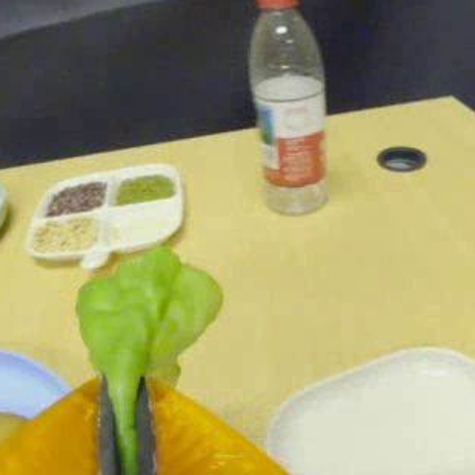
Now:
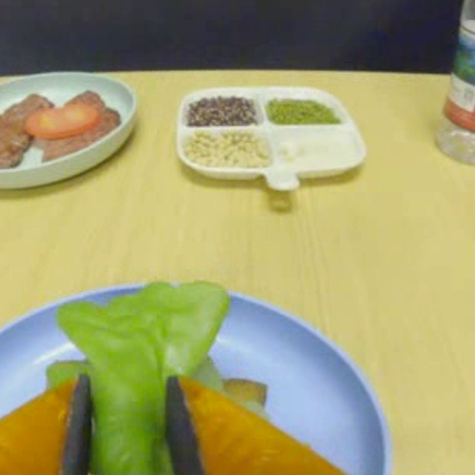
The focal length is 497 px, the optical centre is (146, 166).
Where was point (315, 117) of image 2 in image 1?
[154, 193]
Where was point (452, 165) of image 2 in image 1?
[275, 219]
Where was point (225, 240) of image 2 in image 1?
[46, 312]
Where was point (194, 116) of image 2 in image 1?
[52, 206]
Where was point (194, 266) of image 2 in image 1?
[17, 335]
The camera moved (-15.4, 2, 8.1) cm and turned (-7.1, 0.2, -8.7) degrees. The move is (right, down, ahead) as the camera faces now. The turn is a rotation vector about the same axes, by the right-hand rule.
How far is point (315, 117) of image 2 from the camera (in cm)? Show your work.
Same point in image 1: (154, 193)
Lens distortion: too large to triangulate
Estimated depth ~ 45.1 cm
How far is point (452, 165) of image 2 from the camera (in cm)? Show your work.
Same point in image 1: (275, 219)
Lens distortion: too large to triangulate
Estimated depth ~ 38.2 cm
